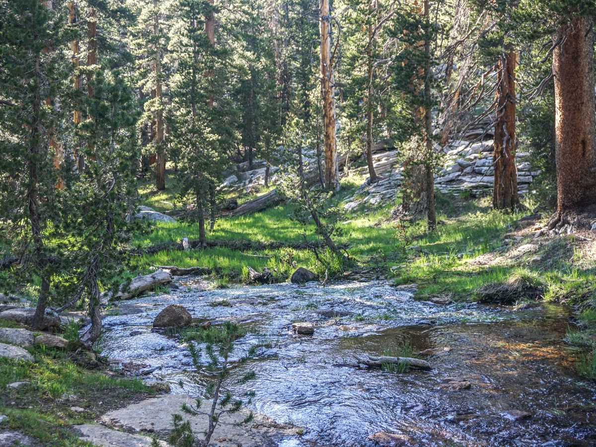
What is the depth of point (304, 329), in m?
7.465
